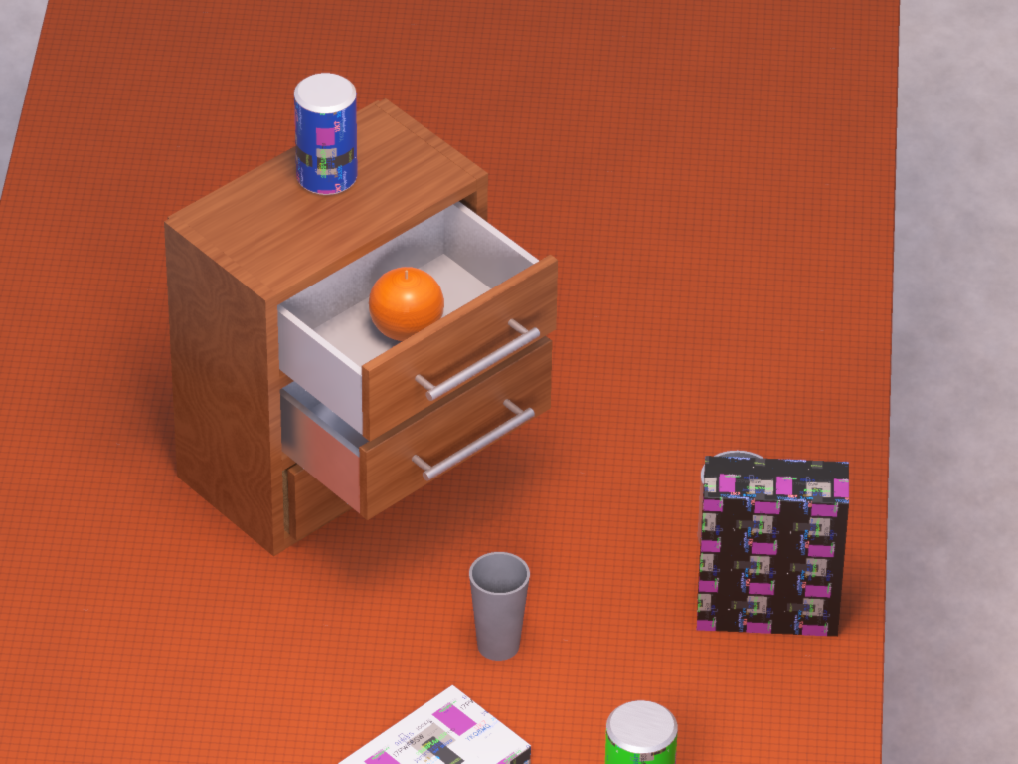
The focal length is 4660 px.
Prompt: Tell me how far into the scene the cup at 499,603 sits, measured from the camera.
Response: That's 4.98 m.

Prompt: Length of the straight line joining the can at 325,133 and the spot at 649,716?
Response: Somewhere around 0.71 m.

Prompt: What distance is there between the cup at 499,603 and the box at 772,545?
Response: About 0.30 m apart.

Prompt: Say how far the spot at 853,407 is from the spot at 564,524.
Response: approx 0.39 m

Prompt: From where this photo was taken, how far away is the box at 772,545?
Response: I'd say 4.99 m.

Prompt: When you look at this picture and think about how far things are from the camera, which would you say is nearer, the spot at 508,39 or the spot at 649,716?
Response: Pretty sure it's the spot at 649,716.

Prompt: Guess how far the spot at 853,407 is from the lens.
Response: It's roughly 5.35 m from the lens.

